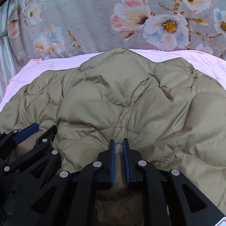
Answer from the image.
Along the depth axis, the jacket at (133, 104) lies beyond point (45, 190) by 10.1 centimeters.
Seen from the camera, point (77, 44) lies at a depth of 45.9 centimeters.
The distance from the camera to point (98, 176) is 6.5 centimeters.
